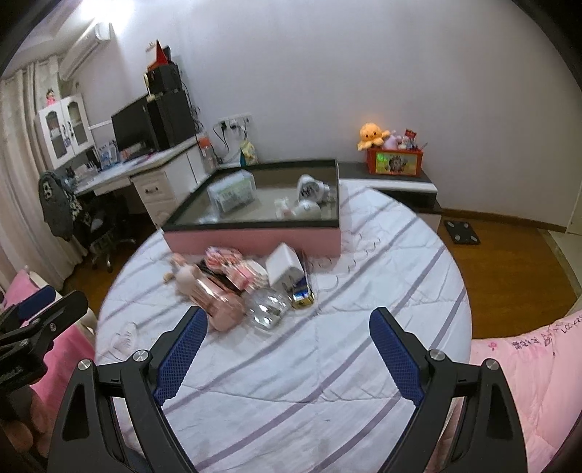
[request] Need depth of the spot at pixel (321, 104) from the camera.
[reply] 115.4 centimetres
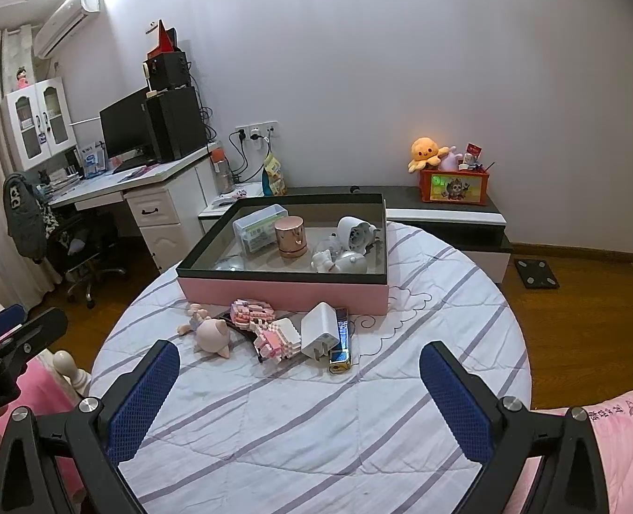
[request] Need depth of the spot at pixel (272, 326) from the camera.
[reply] 30.1 centimetres
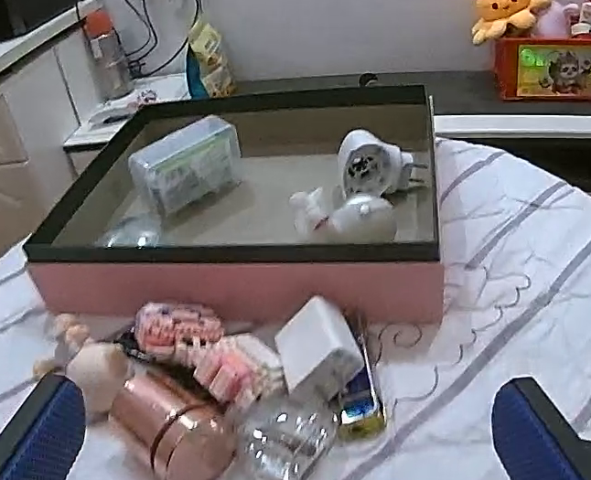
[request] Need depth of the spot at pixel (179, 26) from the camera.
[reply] 149.5 centimetres
